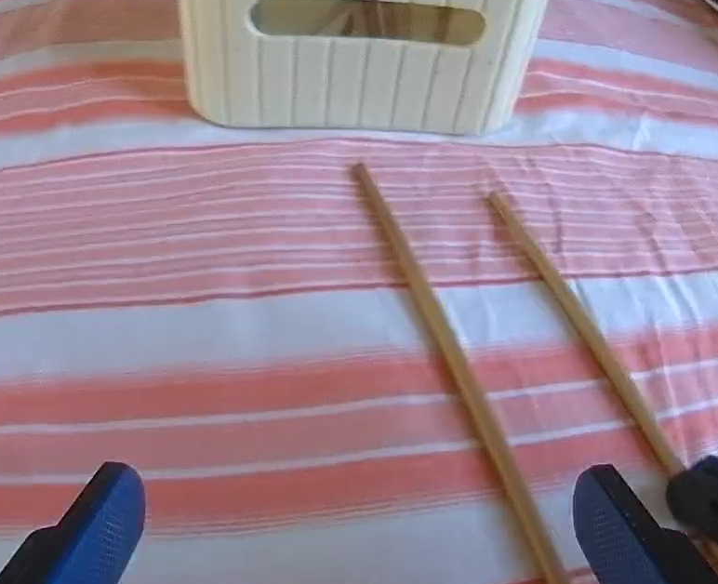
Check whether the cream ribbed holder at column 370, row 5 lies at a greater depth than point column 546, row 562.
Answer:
yes
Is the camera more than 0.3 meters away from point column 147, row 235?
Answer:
no
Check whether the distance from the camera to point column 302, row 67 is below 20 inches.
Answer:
yes
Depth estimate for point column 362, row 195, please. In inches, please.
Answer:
9.2 inches
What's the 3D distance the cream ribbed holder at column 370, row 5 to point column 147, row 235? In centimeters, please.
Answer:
12.6 centimeters
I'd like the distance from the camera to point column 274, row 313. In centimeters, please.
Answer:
19.4 centimeters
